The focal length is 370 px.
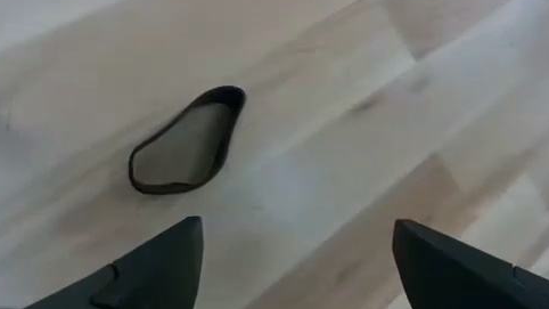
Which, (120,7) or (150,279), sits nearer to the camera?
(150,279)

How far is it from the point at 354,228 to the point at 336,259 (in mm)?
17

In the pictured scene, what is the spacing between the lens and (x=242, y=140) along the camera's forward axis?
16.3 cm

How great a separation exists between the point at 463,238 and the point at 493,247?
2.2 centimetres

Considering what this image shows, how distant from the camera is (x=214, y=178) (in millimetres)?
156

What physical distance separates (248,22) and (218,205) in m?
0.085

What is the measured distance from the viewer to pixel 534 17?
0.242 metres

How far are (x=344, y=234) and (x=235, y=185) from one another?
0.187 feet

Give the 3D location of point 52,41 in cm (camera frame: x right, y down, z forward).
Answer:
(-8.7, -4.4, 14.3)

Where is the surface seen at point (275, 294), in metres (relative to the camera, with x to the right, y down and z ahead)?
(0.000, 0.061, 0.156)

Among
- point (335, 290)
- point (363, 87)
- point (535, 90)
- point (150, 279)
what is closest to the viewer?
point (150, 279)

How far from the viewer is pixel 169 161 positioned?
15.0cm

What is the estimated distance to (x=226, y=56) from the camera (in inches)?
6.56

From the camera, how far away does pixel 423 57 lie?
0.205 meters

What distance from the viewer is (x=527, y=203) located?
0.215 m

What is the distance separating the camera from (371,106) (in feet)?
0.620

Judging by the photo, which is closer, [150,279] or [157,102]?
[150,279]

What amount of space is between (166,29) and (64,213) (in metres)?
0.086

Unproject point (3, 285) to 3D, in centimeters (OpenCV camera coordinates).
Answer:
(-9.6, 4.6, 12.4)

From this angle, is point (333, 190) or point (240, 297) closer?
point (240, 297)

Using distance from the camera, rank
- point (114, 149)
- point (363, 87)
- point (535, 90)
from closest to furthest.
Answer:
point (114, 149) → point (363, 87) → point (535, 90)

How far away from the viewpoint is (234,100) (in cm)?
16.4
